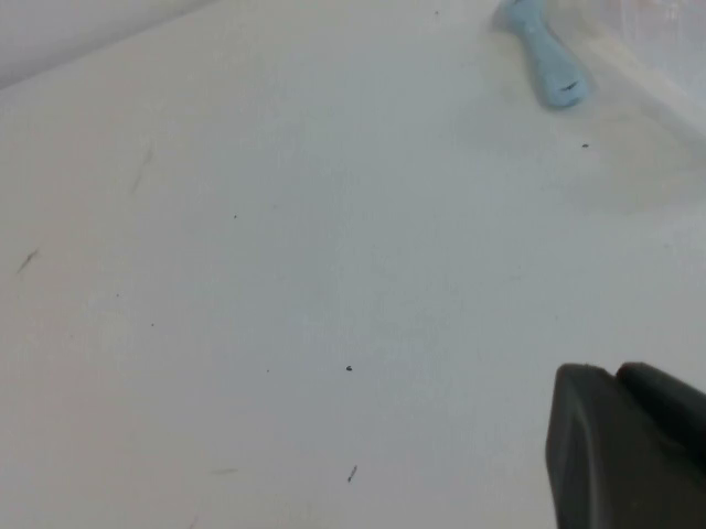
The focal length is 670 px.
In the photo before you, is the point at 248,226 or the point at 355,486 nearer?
the point at 355,486

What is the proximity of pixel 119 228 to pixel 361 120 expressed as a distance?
154 mm

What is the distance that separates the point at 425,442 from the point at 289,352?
77 millimetres

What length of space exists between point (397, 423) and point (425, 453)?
1.7 cm

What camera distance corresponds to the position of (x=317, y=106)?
41.6 centimetres

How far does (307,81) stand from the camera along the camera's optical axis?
1.438 ft

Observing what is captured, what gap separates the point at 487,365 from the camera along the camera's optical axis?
0.27 m

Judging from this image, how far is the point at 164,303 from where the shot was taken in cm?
34.0

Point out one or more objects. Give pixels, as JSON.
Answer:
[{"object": "blue utensil", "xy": [543, 56]}]

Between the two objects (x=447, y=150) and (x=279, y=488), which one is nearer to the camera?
(x=279, y=488)

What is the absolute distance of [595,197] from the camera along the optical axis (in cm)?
30.8

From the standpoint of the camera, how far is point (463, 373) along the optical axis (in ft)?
0.88

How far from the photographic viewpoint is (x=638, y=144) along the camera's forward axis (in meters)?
0.32

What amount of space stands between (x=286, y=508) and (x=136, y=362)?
113 mm

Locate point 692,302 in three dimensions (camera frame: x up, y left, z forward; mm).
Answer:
(-11, -133, 259)

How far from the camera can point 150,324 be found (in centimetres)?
33.3

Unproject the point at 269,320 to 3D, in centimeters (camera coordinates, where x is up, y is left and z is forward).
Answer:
(-2.2, 3.6, 31.4)
